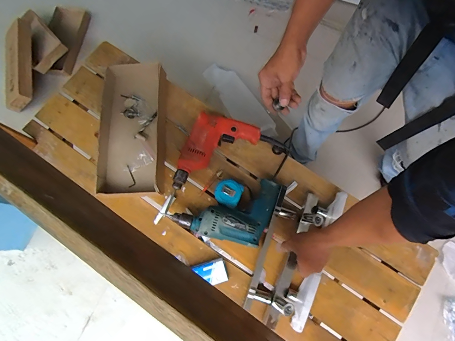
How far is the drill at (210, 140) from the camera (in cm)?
68.4
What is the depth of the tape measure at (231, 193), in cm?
67.1
